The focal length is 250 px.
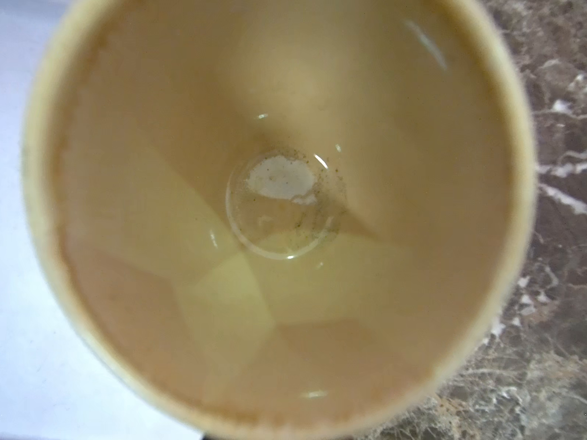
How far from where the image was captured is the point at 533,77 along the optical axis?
0.482 feet

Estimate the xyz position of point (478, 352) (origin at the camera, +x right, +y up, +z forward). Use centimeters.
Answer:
(11.1, -7.5, 15.9)

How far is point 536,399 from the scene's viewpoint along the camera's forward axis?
167mm

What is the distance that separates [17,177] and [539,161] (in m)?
0.28

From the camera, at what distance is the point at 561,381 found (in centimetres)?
16.8

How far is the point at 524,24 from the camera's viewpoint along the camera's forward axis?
0.14 metres

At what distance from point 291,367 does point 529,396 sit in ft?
0.64

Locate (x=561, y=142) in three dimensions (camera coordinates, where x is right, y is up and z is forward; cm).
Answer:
(15.0, 4.1, 15.2)

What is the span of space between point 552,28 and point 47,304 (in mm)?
306

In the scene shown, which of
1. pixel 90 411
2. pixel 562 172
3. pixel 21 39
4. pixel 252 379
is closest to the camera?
pixel 252 379

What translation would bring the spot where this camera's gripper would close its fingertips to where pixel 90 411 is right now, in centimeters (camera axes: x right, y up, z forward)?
(-10.6, -5.1, 3.6)

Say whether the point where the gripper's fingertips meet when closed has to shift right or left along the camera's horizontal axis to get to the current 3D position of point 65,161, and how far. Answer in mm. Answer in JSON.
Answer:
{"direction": "left", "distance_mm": 33}

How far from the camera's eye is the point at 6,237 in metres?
0.12

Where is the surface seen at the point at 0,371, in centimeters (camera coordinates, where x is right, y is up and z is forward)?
(-16.0, -7.8, 12.2)

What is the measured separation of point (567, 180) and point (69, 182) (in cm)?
22.8

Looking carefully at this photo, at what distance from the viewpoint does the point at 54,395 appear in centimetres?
12.7

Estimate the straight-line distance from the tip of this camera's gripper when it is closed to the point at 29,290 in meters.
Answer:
0.14

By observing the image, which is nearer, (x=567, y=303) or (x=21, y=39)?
(x=21, y=39)

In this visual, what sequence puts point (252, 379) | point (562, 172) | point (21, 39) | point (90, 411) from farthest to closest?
point (562, 172) → point (90, 411) → point (21, 39) → point (252, 379)

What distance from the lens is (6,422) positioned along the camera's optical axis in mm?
125

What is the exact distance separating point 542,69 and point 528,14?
2.8 centimetres

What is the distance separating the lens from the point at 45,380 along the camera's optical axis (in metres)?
0.13

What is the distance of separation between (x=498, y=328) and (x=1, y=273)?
0.924 ft

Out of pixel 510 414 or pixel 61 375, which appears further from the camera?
pixel 510 414

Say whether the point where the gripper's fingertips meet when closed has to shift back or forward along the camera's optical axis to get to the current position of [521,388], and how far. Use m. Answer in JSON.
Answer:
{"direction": "forward", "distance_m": 0.071}

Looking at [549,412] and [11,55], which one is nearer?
[11,55]

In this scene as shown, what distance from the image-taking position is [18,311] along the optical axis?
0.12m
